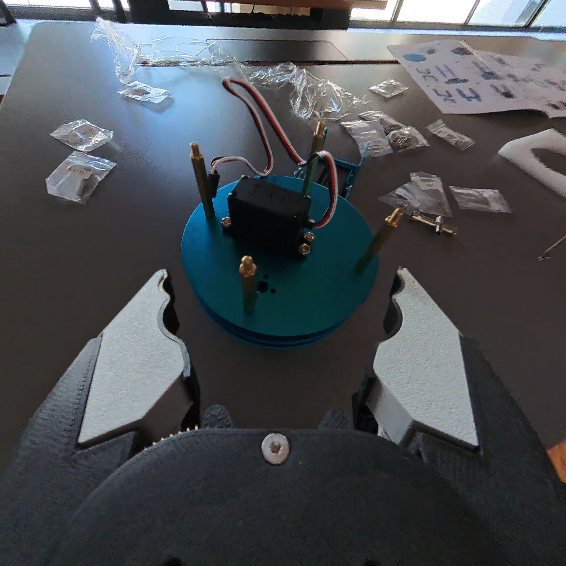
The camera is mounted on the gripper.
Question: If I'm looking through this camera, how far away is pixel [226, 39] (centimetres)? Leave out the unit.
Answer: 44.7

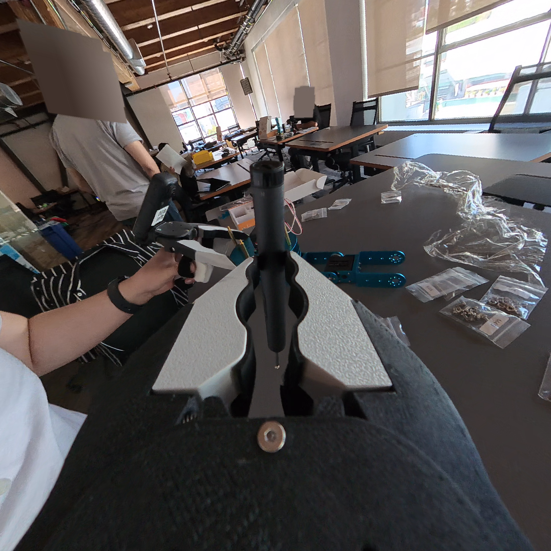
Question: If I'm looking through this camera, how far away is pixel [404, 262] (centimetres)? Leave out the unit.
Answer: 35.4

